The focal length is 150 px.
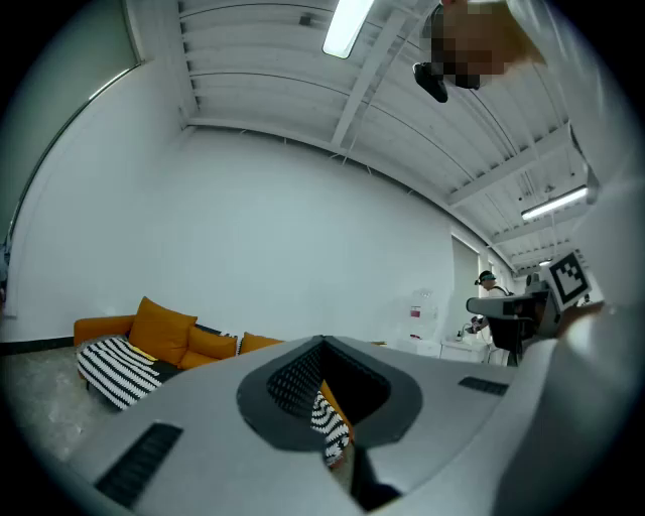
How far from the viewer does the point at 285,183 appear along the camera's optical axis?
1.527 m

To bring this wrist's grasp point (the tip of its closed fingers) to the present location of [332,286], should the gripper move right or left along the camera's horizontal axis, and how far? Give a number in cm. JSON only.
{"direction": "right", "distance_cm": 9.6}

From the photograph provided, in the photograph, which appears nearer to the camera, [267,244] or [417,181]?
[267,244]

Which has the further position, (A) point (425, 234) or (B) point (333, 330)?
(A) point (425, 234)

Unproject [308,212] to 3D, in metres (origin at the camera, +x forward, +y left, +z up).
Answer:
(1.511, 0.120, 0.471)

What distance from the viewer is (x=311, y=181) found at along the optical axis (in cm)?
161.7

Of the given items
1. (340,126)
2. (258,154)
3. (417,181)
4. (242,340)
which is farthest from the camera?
(417,181)

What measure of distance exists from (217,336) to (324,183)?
1.776 meters

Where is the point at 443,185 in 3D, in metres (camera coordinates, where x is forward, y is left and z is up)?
(1.871, -1.919, 1.133)

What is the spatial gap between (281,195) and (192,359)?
157.6 centimetres

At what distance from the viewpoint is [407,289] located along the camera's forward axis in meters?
1.594

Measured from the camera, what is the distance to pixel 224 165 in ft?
4.569

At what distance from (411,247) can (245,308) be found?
1949mm

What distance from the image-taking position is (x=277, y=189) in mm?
1486

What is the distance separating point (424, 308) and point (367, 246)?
2.785 feet

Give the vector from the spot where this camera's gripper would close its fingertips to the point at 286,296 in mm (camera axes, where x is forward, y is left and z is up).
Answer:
(1148, 296, -272)

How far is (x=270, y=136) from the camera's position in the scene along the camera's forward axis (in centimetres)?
165.7

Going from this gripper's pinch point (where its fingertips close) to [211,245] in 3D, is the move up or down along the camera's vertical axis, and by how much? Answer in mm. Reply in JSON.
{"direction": "up", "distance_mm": 169}

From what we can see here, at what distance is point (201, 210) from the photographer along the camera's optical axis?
122.2 cm

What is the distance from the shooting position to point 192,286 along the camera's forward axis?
1059 millimetres

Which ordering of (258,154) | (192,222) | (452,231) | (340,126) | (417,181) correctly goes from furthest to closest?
(452,231)
(417,181)
(258,154)
(340,126)
(192,222)

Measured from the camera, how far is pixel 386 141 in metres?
1.539

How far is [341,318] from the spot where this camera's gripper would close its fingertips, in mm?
1326

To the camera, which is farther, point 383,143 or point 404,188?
point 404,188

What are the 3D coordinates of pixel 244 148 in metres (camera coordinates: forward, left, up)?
(1.514, 0.929, 1.342)

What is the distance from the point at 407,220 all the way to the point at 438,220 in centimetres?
82.0

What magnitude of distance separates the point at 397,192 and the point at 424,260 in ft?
3.333
